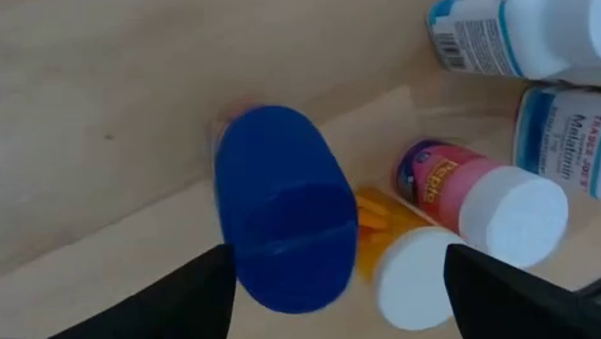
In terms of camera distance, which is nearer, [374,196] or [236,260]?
[236,260]

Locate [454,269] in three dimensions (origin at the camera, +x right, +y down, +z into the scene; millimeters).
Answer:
(38, 24, 98)

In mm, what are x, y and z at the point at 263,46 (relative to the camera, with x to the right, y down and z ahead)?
(-17, -54, 186)

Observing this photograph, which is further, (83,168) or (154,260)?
(154,260)

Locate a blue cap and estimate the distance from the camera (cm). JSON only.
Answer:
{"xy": [284, 208], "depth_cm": 10.7}

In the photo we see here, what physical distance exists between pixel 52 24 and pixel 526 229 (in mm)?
200

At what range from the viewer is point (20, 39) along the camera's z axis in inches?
6.39

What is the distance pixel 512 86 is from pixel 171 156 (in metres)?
0.184

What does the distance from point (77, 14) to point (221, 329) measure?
140 millimetres

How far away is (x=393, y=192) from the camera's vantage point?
224 millimetres

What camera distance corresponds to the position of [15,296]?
0.621 feet

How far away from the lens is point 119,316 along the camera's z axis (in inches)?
2.52

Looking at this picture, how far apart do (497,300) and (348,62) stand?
0.142 metres

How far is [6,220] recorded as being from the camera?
0.179 m

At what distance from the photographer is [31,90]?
0.551ft

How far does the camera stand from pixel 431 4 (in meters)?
0.201

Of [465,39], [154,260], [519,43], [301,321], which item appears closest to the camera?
[519,43]

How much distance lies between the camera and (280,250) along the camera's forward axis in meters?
0.111
